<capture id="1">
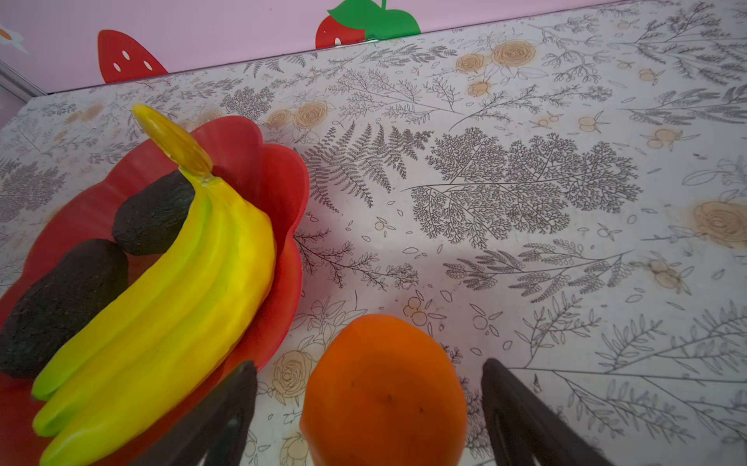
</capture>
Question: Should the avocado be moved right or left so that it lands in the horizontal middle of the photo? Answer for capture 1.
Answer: Right

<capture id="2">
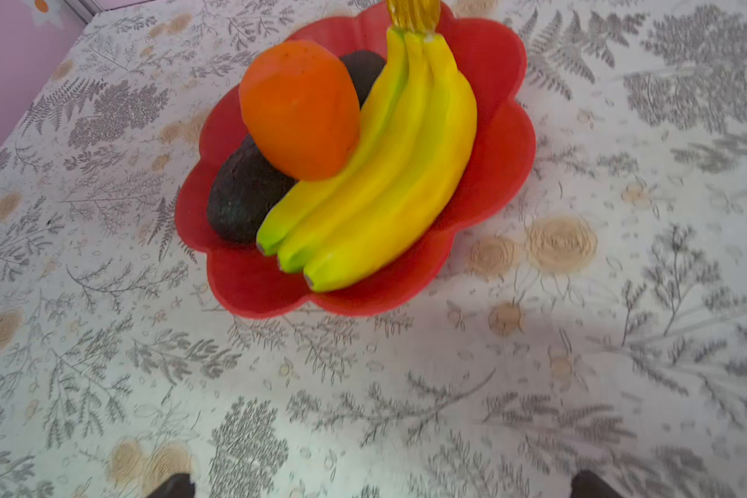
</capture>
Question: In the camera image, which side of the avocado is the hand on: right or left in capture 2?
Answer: Right

